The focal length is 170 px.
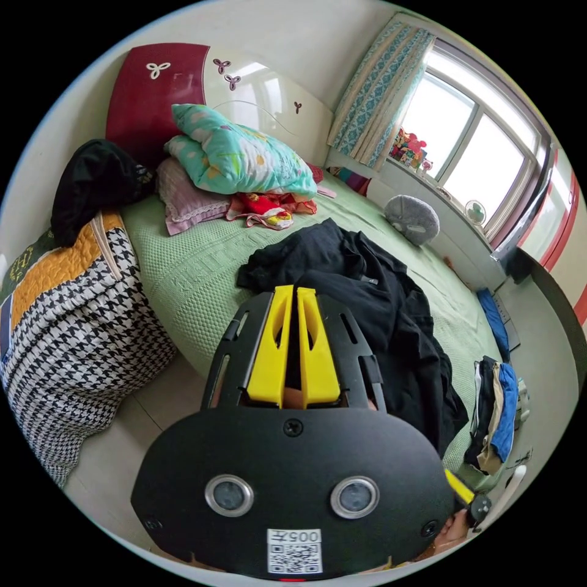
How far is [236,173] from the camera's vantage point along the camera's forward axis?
0.850ft

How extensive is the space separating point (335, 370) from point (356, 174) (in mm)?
1531

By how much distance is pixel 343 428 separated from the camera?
4.5cm

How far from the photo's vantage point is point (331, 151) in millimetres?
1107

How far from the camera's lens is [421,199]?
0.98m

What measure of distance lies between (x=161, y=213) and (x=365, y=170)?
4.641 ft

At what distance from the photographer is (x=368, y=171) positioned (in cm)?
107.0

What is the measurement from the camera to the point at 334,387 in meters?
0.06

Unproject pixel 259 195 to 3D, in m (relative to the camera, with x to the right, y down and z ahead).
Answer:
(-0.090, -0.251, 0.383)

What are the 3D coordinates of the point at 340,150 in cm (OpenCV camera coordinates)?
(35.2, -112.0, 101.5)

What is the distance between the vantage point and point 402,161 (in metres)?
0.94

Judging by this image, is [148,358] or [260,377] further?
[148,358]

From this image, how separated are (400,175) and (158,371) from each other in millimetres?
1762

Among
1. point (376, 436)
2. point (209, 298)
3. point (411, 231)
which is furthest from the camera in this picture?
point (411, 231)

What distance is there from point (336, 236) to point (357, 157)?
1.11m

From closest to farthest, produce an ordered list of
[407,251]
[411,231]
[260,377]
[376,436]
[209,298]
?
1. [376,436]
2. [260,377]
3. [209,298]
4. [407,251]
5. [411,231]

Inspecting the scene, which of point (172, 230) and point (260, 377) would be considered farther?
point (172, 230)

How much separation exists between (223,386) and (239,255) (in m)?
0.29

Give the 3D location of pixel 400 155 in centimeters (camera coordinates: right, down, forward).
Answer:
(83.5, -111.0, 93.2)

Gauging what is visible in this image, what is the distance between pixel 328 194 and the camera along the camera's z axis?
0.78 m

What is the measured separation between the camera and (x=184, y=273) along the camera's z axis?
241 millimetres

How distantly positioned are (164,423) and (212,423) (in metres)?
0.61

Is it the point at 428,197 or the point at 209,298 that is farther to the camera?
the point at 428,197
